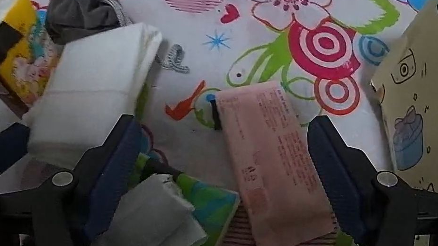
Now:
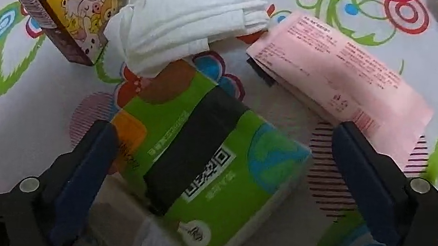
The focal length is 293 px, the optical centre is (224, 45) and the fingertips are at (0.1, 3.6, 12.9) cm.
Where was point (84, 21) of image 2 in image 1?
[32, 85]
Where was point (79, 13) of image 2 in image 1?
[27, 78]
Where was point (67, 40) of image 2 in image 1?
[19, 104]
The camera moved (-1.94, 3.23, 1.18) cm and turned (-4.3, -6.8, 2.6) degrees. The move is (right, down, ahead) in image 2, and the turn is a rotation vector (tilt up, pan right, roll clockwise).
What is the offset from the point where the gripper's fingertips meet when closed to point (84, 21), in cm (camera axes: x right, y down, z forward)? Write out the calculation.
In image 1: (32, 85)
Lens distortion: too large to triangulate
Depth by eye ≈ 15.3 cm
Right of the camera ≈ -8.0 cm
Down from the camera ≈ -1.4 cm
Offset = (right, down, depth) - fingertips = (-8.0, -1.4, 15.3) - (0.1, 3.6, 12.9) = (-8.1, -5.0, 2.4) cm
Would the fingertips close on that exact spot? no
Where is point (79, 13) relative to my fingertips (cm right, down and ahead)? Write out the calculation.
In image 1: (27, 78)
Lens distortion: too large to triangulate
Depth by eye ≈ 14.8 cm
Right of the camera ≈ -8.1 cm
Down from the camera ≈ -1.8 cm
Offset = (right, down, depth) - fingertips = (-8.1, -1.8, 14.8) - (0.1, 3.6, 12.9) = (-8.2, -5.4, 1.9) cm
Would the fingertips close on that exact spot? no
